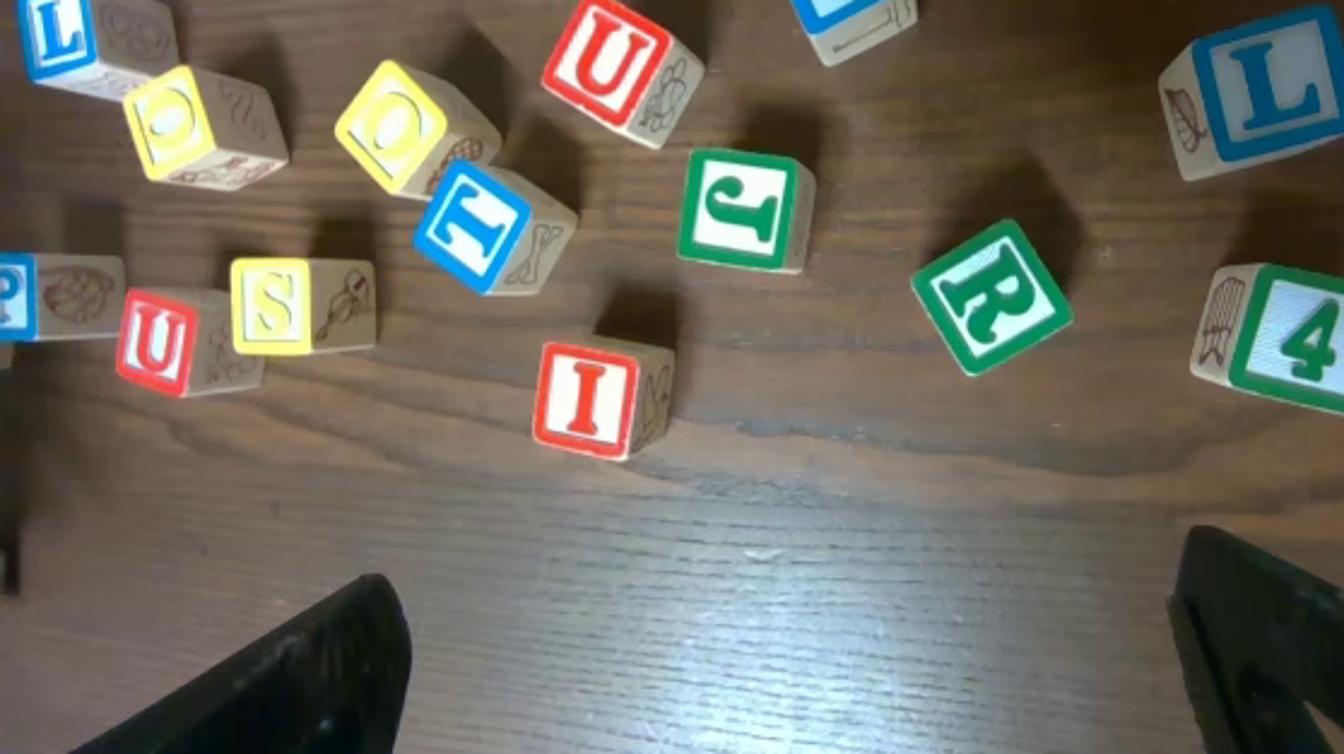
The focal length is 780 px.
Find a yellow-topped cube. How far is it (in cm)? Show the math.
Location: (302, 299)
Edges: (303, 258), (303, 355)
Span in the image = 355 - 258 = 97 px
True span ≈ 3.0 cm
Distance from the camera = focal length × true span / span in the image = 780 × 3.0 / 97 = 24.1 cm
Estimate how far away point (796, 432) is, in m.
0.238
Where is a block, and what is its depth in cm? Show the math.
Location: (988, 290)
Edges: (938, 332), (1045, 266)
Span in the image = √((1045 - 938)² + (332 - 266)²) = 126 px
True span ≈ 3.0 cm
Distance from the camera = focal length × true span / span in the image = 780 × 3.0 / 126 = 18.6 cm
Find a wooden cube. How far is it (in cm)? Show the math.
Location: (1297, 324)
Edges: (1278, 399), (1308, 273)
Span in the image = √((1308 - 1278)² + (399 - 273)²) = 130 px
True span ≈ 3.0 cm
Distance from the camera = focal length × true span / span in the image = 780 × 3.0 / 130 = 18.0 cm
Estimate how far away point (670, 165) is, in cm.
24.2
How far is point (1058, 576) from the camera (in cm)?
22.2
